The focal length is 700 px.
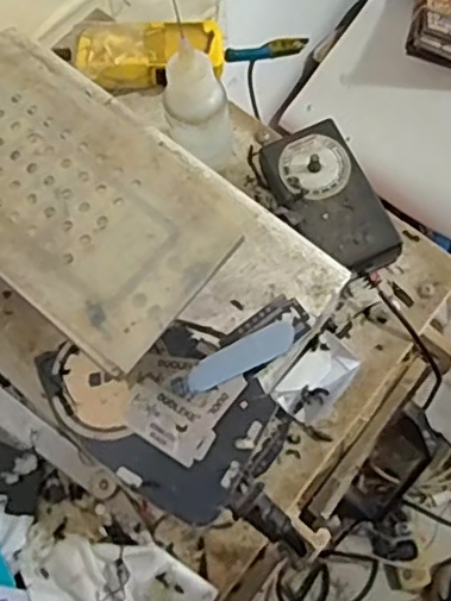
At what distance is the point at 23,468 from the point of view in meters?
0.385

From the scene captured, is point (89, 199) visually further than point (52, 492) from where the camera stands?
No

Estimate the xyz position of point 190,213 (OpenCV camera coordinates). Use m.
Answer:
(-0.014, -0.036, 0.282)

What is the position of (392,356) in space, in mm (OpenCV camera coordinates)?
(94, 30, 391)

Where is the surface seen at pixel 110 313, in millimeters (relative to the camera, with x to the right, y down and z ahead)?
(-44, 4, 275)

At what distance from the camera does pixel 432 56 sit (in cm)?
85.2

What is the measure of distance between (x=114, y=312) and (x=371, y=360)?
0.567 feet

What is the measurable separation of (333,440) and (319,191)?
13.6cm

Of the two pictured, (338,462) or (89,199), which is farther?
(338,462)

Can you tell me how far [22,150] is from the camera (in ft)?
0.977

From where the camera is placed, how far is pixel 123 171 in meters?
0.290

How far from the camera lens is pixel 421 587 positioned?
52.20 inches

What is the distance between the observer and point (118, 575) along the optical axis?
36.6cm

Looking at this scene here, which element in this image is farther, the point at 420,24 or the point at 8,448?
the point at 420,24

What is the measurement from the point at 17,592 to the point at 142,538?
6.3 centimetres

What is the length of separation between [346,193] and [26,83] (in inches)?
7.01

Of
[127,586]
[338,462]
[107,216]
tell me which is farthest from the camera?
[338,462]

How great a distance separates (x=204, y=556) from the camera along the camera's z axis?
375 mm

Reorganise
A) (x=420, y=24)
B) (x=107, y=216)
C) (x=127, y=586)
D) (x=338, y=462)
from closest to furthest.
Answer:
1. (x=107, y=216)
2. (x=127, y=586)
3. (x=338, y=462)
4. (x=420, y=24)

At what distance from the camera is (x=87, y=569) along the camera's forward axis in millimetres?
367

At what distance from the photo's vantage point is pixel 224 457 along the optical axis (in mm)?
306

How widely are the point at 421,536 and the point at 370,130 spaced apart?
80.7cm

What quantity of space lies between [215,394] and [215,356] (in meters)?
0.017
